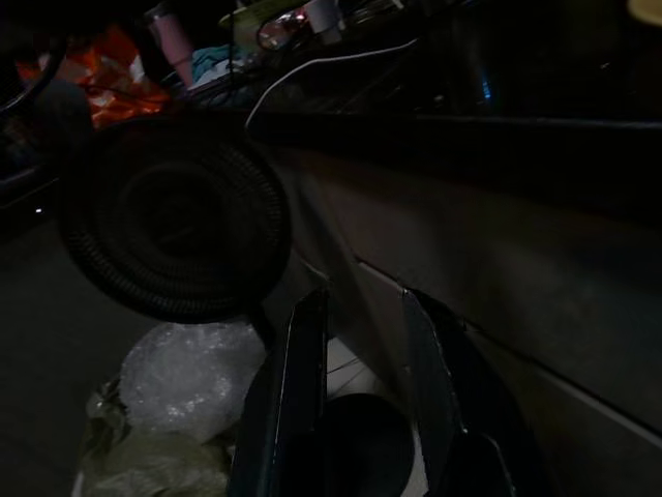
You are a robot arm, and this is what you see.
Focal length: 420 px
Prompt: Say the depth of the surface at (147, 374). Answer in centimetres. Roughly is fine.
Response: about 97 cm

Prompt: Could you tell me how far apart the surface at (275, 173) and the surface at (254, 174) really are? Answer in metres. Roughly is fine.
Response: about 0.05 m

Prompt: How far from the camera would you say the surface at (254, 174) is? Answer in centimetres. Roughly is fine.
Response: about 68 cm

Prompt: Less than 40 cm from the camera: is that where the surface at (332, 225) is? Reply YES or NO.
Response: NO

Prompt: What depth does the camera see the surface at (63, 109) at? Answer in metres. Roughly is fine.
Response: about 1.05 m

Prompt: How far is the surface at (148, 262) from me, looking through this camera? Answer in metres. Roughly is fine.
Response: about 0.74 m

